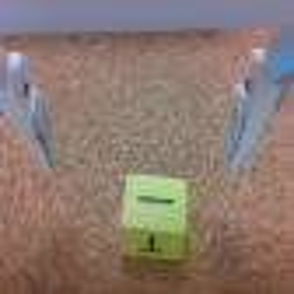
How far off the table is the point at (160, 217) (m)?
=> ~0.035 meters
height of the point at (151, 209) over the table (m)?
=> ~0.035 meters
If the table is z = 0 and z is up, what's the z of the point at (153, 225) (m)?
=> ~0.035 meters
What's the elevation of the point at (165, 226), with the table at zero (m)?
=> ~0.035 meters
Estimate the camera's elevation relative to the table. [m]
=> ~0.208 meters
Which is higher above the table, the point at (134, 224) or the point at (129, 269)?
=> the point at (134, 224)
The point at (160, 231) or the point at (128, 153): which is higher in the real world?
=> the point at (160, 231)
